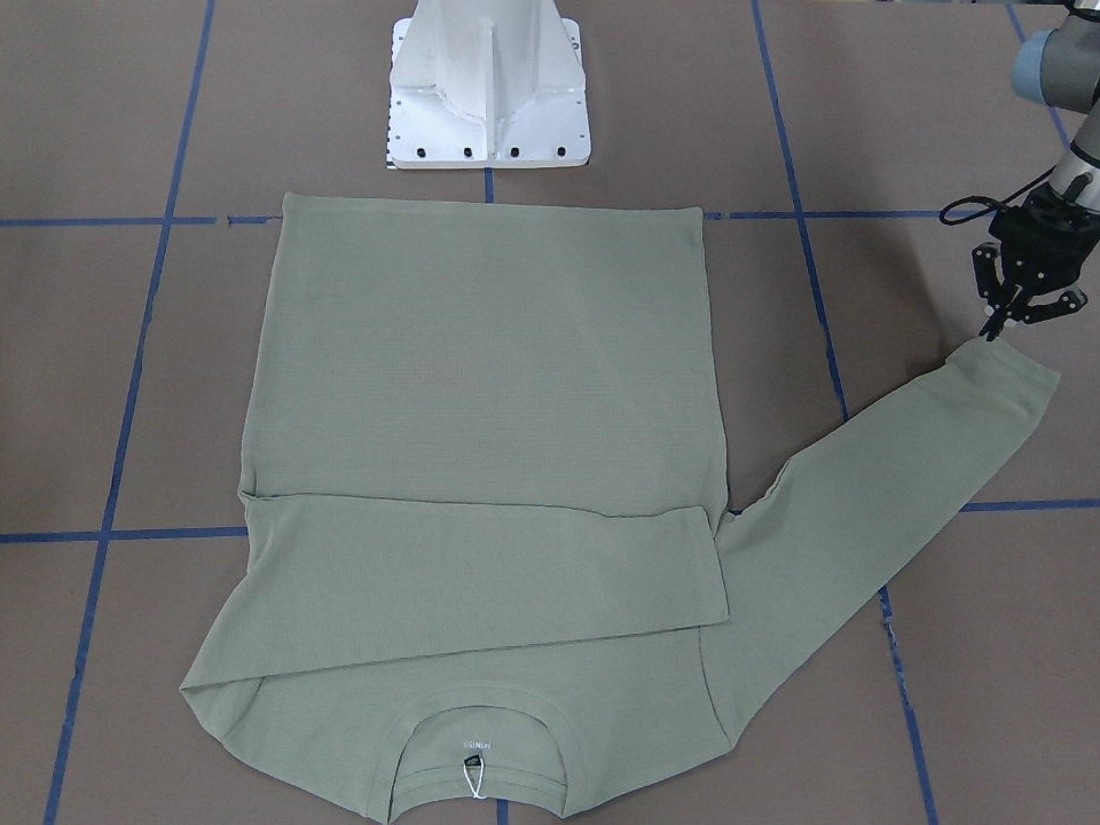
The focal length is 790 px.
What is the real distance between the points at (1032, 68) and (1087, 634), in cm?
61.0
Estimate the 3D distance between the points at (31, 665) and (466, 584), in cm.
41.8
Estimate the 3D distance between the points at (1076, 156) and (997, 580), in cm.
43.1
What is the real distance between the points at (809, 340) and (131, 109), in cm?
92.9
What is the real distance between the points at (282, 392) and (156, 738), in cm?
36.4
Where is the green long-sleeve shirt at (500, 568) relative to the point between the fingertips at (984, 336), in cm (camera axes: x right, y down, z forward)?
-56.4, 25.1, -12.5
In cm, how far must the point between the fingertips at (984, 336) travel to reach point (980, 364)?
3.4
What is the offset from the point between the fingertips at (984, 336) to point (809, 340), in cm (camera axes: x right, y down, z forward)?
-20.3, 0.4, 1.1
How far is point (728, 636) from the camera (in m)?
0.789
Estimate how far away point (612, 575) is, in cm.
80.9
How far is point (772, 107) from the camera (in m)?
1.103
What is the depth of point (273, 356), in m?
0.900
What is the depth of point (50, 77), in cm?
106.9
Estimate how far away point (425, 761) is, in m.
0.727
